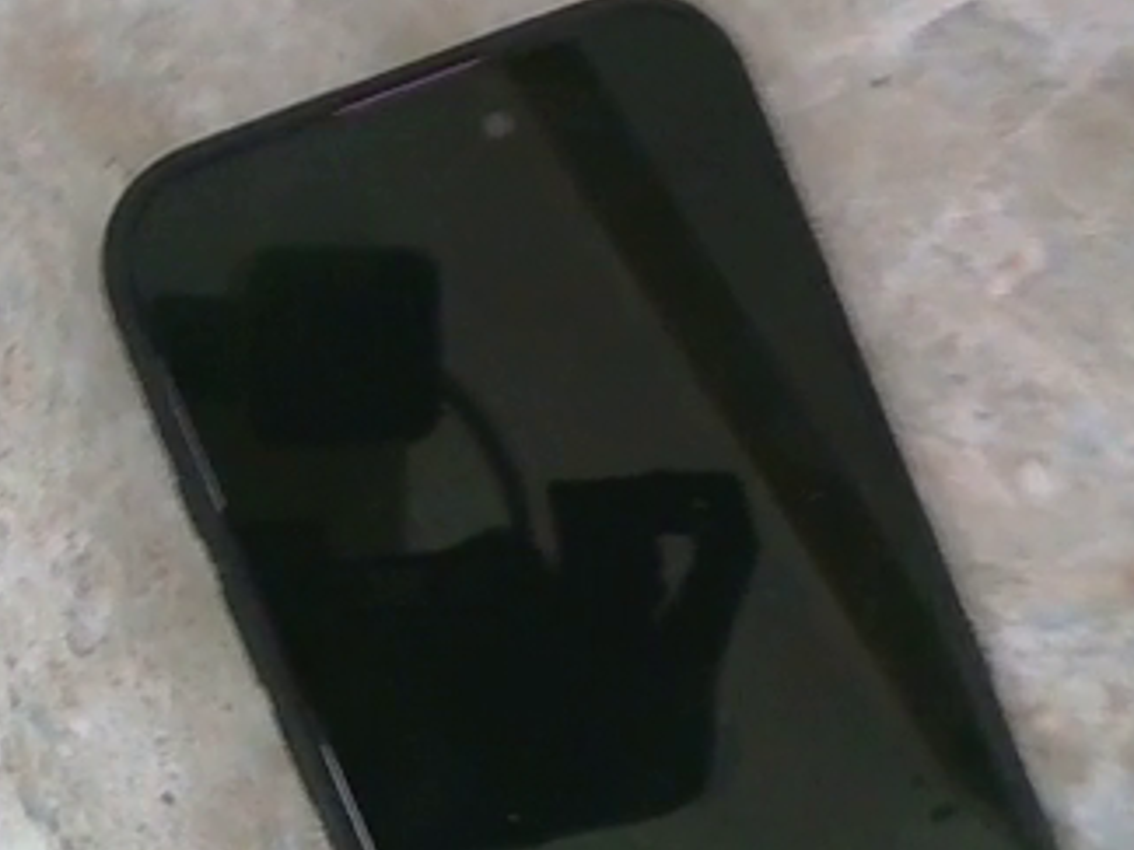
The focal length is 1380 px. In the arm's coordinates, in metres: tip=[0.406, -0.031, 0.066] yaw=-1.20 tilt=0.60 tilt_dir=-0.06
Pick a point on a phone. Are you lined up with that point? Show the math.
Phone: pixel (498, 358)
Spot straight below the gripper: (499, 612)
Offset right in the picture ≈ 0.000 m
Offset up in the picture ≈ 0.028 m
Picture right, in the arm's axes = (cos(yaw), sin(yaw)) = (cos(-1.20), sin(-1.20)) = (0.362, -0.932)
Picture up, in the arm's axes = (-sin(yaw), cos(yaw)) = (0.932, 0.362)
Move = offset right * picture right + offset up * picture up = 0.000 * (0.362, -0.932) + 0.028 * (0.932, 0.362) = (0.026, 0.010) m
Target = tip + move = (0.406, -0.031) + (0.026, 0.010) = (0.432, -0.021) m
Distance to move = sqrt(0.026^2 + 0.010^2) = 0.028 m
Lined up (within 0.02 m)? 0.028 >= 0.02, so no
